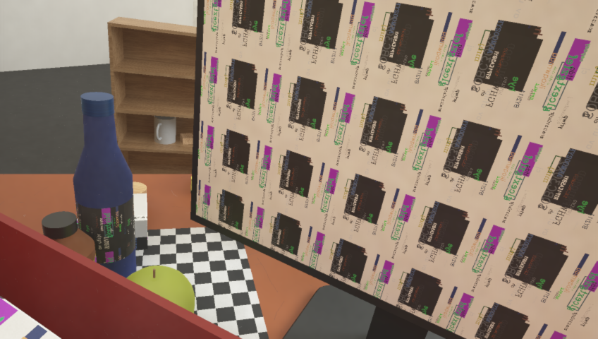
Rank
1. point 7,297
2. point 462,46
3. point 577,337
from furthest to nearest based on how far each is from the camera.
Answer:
point 7,297, point 577,337, point 462,46

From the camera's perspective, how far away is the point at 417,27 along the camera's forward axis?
292 millimetres

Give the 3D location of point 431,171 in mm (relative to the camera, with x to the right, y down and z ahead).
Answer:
(111, 2, 322)

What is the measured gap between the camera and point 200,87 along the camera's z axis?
1.329ft

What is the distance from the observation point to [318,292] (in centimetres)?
50.4

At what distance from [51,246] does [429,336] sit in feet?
1.344

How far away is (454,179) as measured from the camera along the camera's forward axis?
316 mm

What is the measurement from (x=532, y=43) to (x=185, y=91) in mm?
1524

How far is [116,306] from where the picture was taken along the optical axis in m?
0.267

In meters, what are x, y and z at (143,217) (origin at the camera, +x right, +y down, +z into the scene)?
(-0.211, 0.065, 0.526)

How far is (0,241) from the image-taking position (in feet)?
1.005

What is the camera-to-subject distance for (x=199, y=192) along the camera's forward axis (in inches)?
17.99

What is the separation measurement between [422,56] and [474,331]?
0.249m

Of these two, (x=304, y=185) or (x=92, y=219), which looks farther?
(x=92, y=219)

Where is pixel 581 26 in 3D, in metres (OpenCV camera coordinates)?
(0.181, -0.091, 0.248)

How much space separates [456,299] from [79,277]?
1.018 ft

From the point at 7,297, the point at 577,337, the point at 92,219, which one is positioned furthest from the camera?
the point at 92,219

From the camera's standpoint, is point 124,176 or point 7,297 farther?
point 124,176

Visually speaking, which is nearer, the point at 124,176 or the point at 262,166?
the point at 262,166

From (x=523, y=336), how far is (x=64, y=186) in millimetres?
682

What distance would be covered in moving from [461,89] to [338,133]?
0.355 feet

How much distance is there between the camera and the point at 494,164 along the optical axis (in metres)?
0.298

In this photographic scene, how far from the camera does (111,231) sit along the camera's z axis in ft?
1.432
